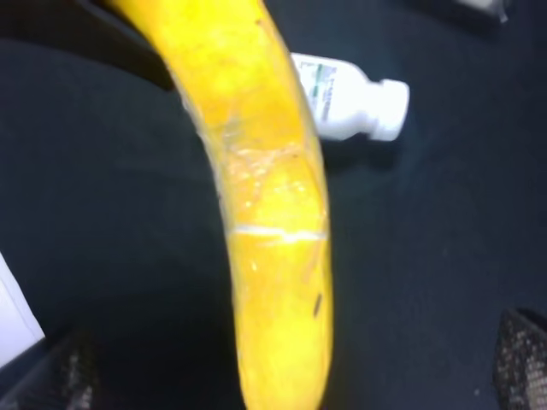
The banana seen at (273, 213) sits 15.2 cm from the camera.
Seen from the camera, pixel (273, 208) lies at a depth of 15.1 cm.
Along the camera's viewing axis, pixel (22, 201) is 40.1 cm out.
